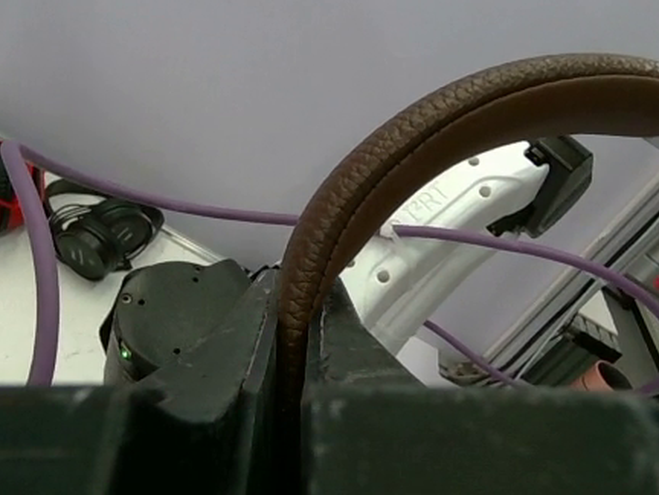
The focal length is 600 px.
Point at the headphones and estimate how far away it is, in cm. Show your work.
Position in the image: (99, 237)
Edge pixels: (83, 277), (107, 197)
Size in the image = sqrt((107 - 83)^2 + (277 - 197)^2) = 84 px
True size ≈ 9.4 cm
Distance = focal length * true size / size in the image = 600 * 9.4 / 84 = 67.1 cm
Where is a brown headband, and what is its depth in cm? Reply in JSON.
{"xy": [574, 92], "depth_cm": 11.6}
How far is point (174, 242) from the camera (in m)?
0.797
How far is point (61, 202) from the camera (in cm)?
70.8
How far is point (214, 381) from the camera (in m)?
0.081
